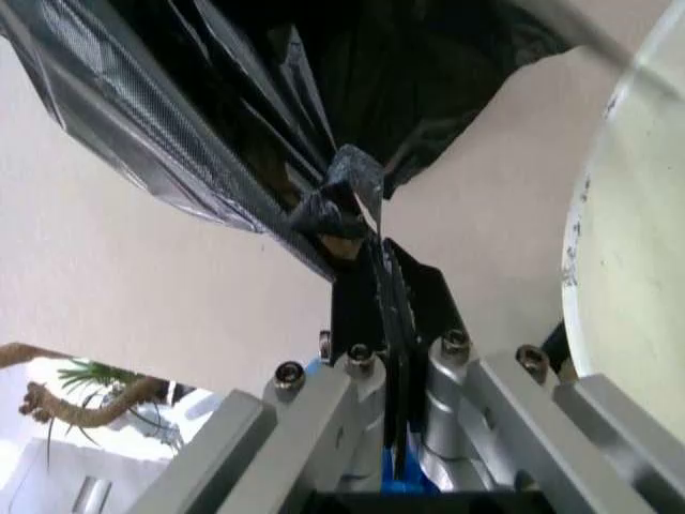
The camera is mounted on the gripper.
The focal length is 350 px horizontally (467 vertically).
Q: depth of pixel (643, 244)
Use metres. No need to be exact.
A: 0.26m
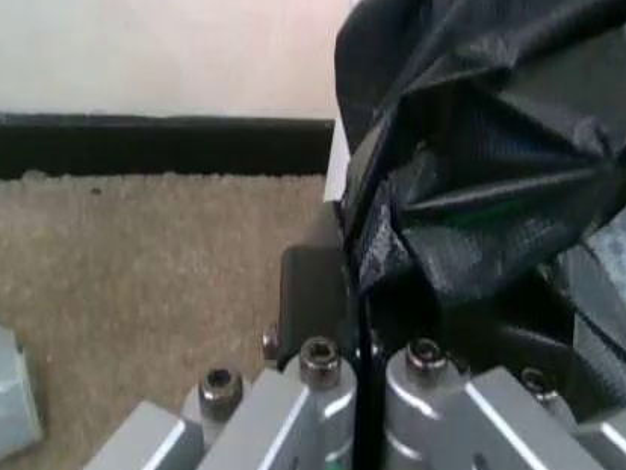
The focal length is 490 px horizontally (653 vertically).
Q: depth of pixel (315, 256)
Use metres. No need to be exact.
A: 0.12m
